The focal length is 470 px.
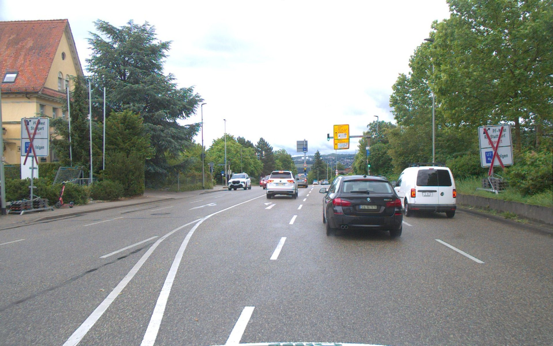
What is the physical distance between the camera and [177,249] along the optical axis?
9375mm

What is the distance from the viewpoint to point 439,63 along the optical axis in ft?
72.8

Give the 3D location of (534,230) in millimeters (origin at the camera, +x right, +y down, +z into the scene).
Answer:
(7095, 1613, 13002)

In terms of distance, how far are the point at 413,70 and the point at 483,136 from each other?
12565 millimetres

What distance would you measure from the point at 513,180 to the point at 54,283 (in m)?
15.3

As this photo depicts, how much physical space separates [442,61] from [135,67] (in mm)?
28730

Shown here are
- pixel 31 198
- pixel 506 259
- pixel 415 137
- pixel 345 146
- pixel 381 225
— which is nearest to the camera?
pixel 506 259

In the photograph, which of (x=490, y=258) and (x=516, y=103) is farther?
(x=516, y=103)

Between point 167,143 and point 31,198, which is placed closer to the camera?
point 31,198

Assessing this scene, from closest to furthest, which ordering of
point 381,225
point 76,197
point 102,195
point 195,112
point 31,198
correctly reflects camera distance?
point 381,225 < point 31,198 < point 76,197 < point 102,195 < point 195,112

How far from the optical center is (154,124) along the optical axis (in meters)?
41.7

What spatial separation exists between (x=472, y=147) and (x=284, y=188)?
36.2ft

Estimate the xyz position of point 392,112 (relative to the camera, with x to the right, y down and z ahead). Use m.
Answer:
(8.54, -4.22, 35.75)

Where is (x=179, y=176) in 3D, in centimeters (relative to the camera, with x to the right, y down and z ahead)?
(-942, 51, 4320)

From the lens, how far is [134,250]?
9321 mm

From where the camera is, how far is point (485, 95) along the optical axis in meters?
20.8

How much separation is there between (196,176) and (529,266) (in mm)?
42063

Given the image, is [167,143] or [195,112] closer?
[167,143]

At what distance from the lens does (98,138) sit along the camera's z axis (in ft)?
106

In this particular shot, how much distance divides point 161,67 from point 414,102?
22.3 m

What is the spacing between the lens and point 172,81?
43461 mm

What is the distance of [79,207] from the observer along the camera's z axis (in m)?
23.9

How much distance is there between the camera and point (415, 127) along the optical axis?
112ft
